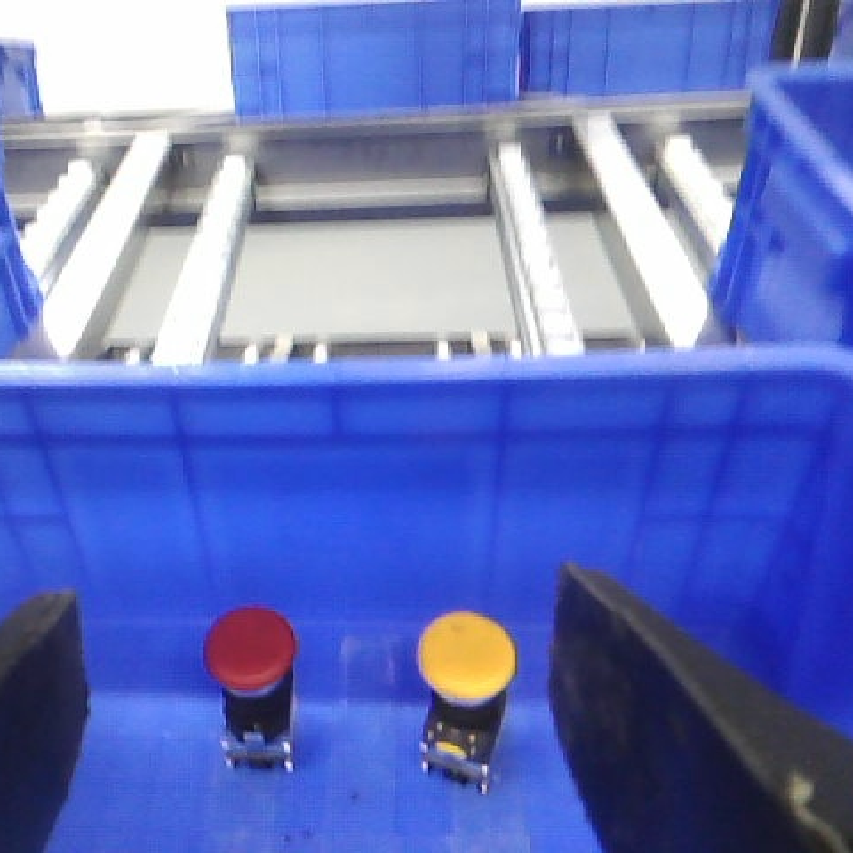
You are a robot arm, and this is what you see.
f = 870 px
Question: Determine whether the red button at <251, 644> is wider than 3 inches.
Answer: No.

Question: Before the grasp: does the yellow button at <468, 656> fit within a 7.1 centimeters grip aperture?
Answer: Yes.

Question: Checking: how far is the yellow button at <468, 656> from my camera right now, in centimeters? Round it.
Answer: 35 centimeters from the camera.

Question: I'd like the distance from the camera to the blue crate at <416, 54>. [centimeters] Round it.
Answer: Its depth is about 133 centimeters.

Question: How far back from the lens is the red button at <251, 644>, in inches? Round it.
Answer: Maybe 14 inches.

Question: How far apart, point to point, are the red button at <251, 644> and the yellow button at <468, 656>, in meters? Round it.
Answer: 0.09 meters or so.

